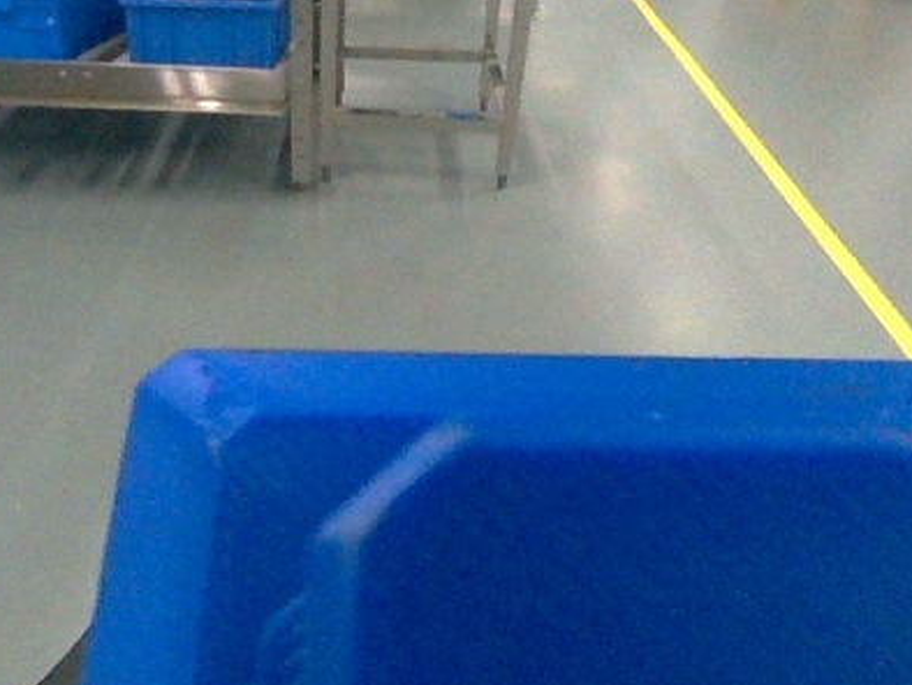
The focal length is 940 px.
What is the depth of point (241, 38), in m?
2.117
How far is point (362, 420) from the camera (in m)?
0.076
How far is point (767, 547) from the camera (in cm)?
5.8
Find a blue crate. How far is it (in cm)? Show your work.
Location: (216, 15)
Opposite edges: (126, 15), (288, 15)
Apparent size = 288 - 126 = 162 px
True size ≈ 36.1 cm
Depth = focal length × true size / apparent size = 940 × 36.1 / 162 = 209.5 cm
